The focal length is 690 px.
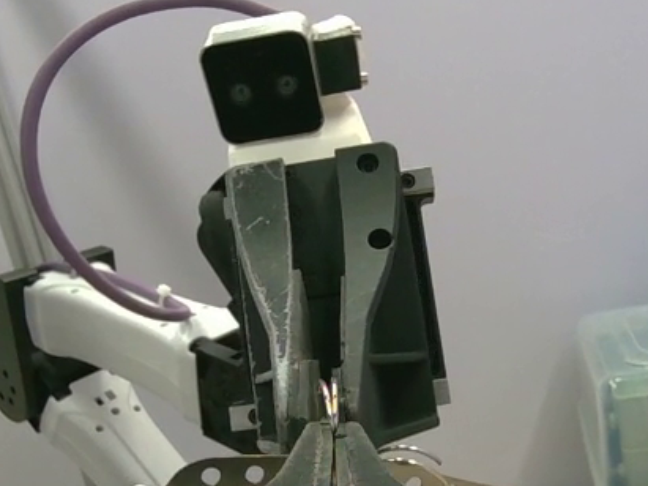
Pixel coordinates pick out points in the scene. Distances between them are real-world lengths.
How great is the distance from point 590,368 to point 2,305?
1.519ft

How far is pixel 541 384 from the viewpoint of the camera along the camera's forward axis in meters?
0.72

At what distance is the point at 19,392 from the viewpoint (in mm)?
506

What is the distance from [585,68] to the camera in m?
0.66

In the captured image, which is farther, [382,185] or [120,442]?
[120,442]

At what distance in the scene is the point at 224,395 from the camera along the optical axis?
0.37 metres

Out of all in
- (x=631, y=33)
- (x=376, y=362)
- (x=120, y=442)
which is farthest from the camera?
(x=631, y=33)

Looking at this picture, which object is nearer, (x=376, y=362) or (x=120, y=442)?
(x=376, y=362)

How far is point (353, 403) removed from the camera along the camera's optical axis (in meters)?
0.17

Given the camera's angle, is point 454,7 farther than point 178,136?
No

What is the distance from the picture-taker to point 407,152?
709 mm

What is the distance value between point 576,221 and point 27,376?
1.708 ft

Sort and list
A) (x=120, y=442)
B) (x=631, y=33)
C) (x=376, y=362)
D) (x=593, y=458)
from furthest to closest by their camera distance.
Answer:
(x=631, y=33)
(x=593, y=458)
(x=120, y=442)
(x=376, y=362)

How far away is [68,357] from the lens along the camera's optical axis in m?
0.51

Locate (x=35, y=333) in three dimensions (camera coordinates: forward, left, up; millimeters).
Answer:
(495, 208, -66)

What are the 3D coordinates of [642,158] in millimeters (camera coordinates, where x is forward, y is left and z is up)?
(666, -312, 82)

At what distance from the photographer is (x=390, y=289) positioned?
234 millimetres

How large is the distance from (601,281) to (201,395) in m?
0.47

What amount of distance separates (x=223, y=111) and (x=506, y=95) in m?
0.48

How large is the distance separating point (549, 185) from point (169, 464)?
446mm

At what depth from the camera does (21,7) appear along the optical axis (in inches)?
29.74

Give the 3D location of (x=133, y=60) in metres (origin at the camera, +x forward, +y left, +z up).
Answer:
(0.755, 0.204, 0.195)

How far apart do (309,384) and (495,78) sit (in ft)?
1.86
